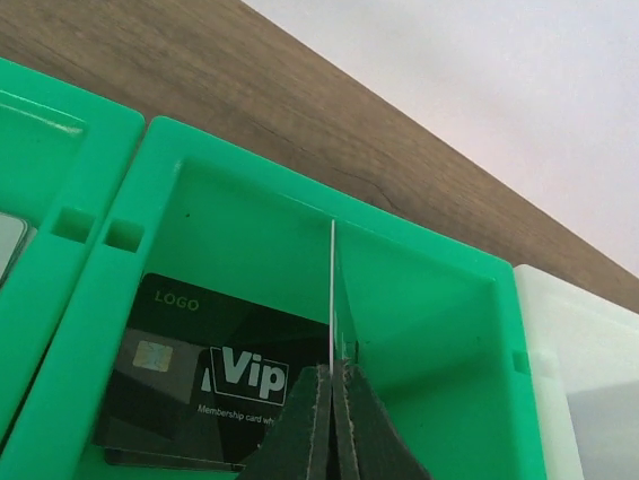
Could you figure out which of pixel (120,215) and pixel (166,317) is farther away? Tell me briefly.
Farther: pixel (166,317)
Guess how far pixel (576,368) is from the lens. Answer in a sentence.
I'd estimate 19.9 cm.
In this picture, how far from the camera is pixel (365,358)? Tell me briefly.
Approximately 18.8 cm.
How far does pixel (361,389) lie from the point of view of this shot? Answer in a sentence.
That's 8.0 cm.
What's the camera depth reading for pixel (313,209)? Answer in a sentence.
The depth is 11.9 cm.
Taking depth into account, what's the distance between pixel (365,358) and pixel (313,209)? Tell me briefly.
Looks like 9.3 cm.
